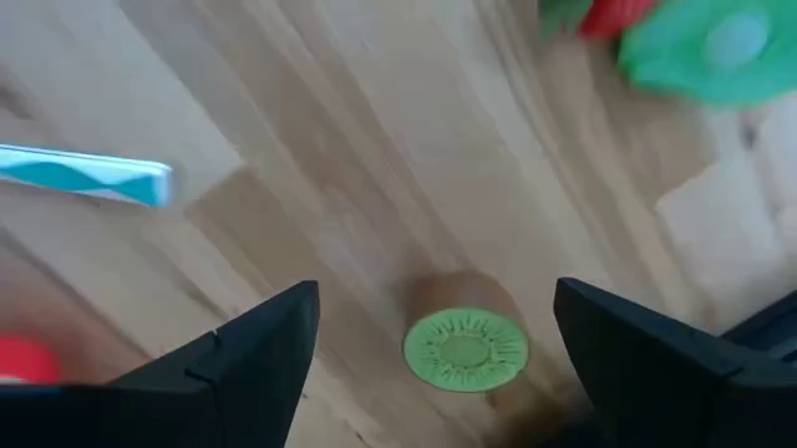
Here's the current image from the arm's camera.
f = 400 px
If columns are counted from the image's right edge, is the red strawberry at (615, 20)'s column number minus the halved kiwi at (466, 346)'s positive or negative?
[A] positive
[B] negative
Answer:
B
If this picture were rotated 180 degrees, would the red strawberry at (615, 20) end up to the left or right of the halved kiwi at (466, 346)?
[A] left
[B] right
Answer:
A
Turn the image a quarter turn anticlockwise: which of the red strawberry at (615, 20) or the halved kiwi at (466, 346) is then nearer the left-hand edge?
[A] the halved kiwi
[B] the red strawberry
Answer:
B
